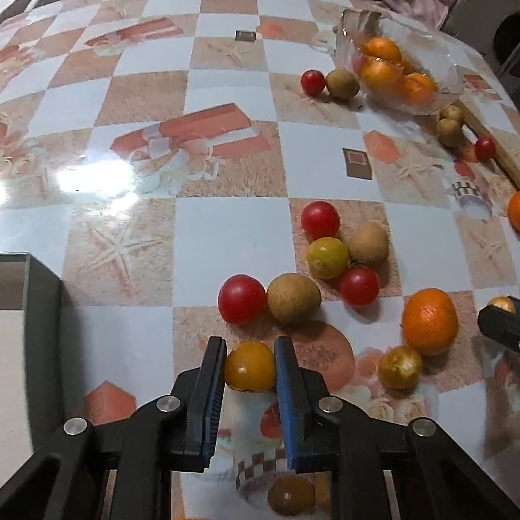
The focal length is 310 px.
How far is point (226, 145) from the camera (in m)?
0.19
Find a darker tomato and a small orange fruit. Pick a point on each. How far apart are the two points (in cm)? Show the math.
Darker tomato: pixel (243, 296), depth ≈ 14.1 cm
Small orange fruit: pixel (428, 323), depth ≈ 14.2 cm
Difference across the image ≈ 9.9 cm
Depth difference = 14.2 − 14.1 = 0.1 cm
Straight-line distance = √(difference across the image² + depth difference²) = √(9.9² + 0.1²) = 9.9 cm
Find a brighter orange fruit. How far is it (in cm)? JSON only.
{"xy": [384, 49], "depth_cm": 22.5}
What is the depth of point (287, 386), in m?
0.09
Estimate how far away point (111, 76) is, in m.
0.19
